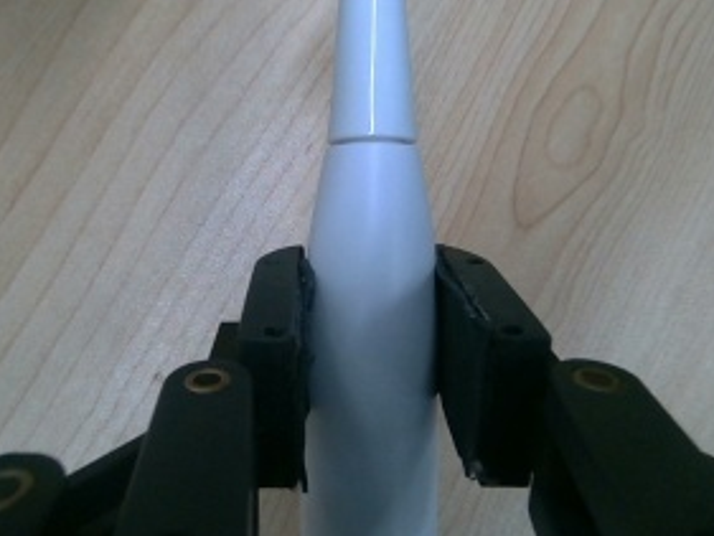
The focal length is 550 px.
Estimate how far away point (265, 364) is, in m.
0.074
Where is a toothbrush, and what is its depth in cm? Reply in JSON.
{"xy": [372, 435], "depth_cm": 9.2}
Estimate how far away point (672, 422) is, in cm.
6.2
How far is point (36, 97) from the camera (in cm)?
14.3
